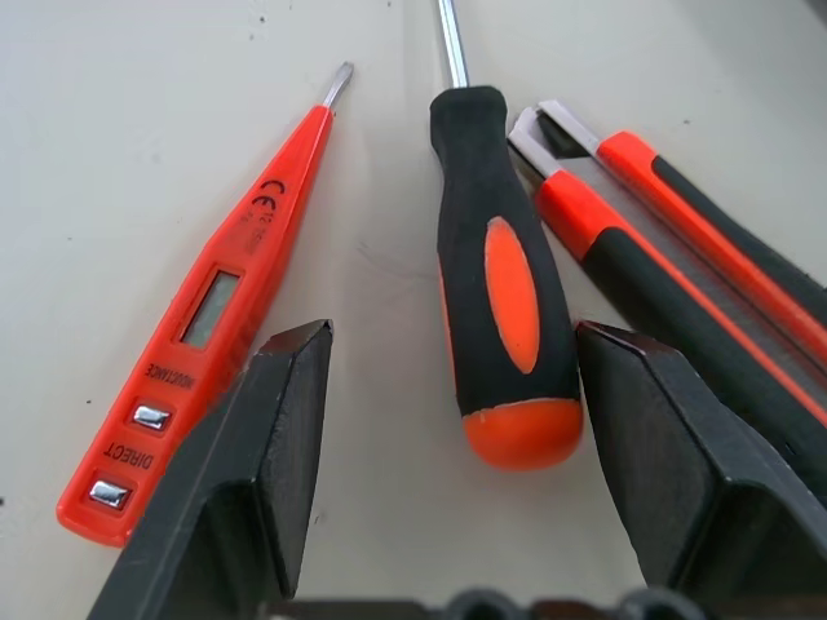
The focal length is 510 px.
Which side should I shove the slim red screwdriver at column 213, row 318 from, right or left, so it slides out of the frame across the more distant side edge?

left

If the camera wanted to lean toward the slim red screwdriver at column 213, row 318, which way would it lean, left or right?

left

